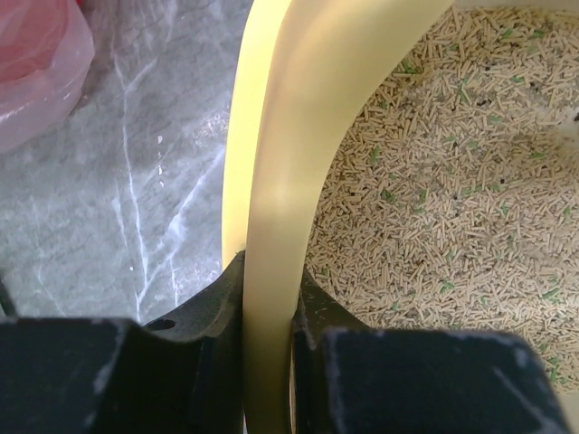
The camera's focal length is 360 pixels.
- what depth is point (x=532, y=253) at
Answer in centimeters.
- 21.7 centimeters.
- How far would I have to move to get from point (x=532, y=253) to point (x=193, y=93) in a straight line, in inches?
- Close to 9.3 inches.
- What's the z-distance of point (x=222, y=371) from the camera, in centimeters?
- It's 6.8 centimeters away.
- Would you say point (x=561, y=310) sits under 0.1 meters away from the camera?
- Nope.
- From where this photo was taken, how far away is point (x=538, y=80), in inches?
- Roughly 7.4 inches from the viewpoint.
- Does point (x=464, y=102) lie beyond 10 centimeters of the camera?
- Yep.
